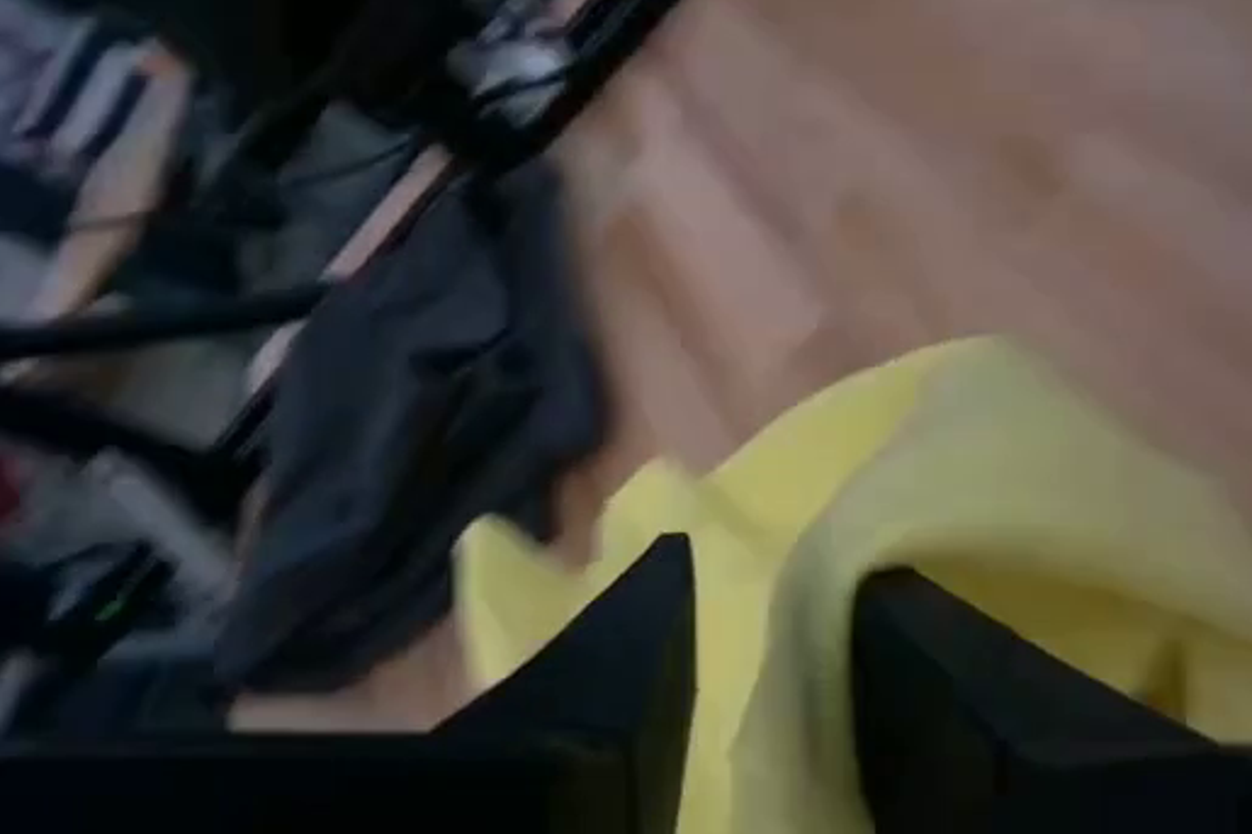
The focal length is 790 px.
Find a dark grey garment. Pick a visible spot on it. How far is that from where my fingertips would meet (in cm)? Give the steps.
Where the fingertips would meet: at (759, 554), depth ≈ 10.9 cm
Dark grey garment: at (441, 402), depth ≈ 37.1 cm
Ahead = object depth − fingertip depth = 37.1 − 10.9 = 26.2 cm
Right of the fingertips ≈ -12.4 cm
Down from the fingertips ≈ -2.6 cm
Total distance = √(ahead² + right² + down²) = √(26.2² + (-12.4)² + (-2.6)²) = 29.1 cm
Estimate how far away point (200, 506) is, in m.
0.625
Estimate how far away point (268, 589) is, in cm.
41.4
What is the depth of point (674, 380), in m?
0.378
